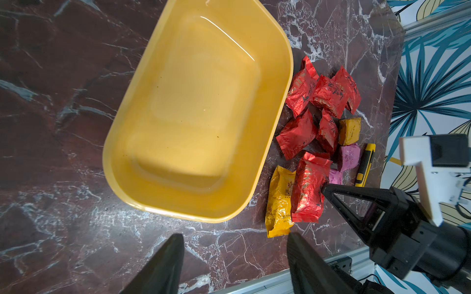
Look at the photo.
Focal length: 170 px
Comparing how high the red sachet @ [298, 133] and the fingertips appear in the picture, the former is higher.
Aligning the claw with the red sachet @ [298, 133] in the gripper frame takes 4.7 inches right and 1.2 inches down.
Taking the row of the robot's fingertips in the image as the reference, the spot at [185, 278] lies below it.
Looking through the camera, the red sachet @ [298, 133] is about 12.1 inches away.
